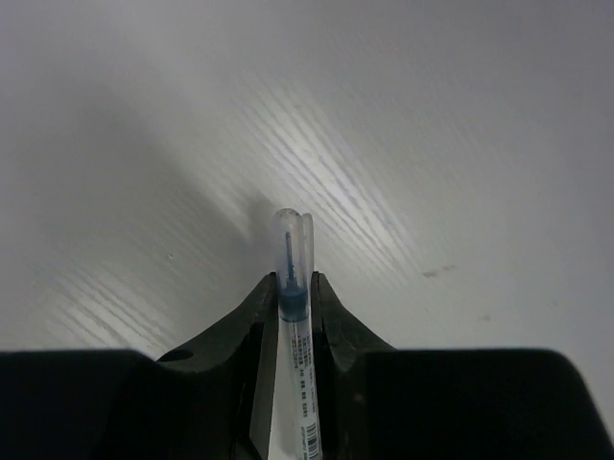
Q1. How far away does pixel 514,120 sit from the point where this was shot? A rough figure will do.
A1. 185 millimeters

Q2. Can you tell how much farther the camera is from pixel 586,331 than from pixel 232,306? A rough figure will do.
A2. 56 millimeters

Q3. What's the range from the camera to pixel 220,162? A rough figure will do.
A3. 157 millimeters

Q4. What's the range from the camera to pixel 42,64? A rough figure will do.
A4. 135 millimeters

Q5. Say how far pixel 586,331 is from pixel 232,306. A rough figure will do.
A5. 212 millimeters

Q6. Okay, pixel 250,435 versus pixel 513,107: which one's closer to the camera?
A6. pixel 250,435

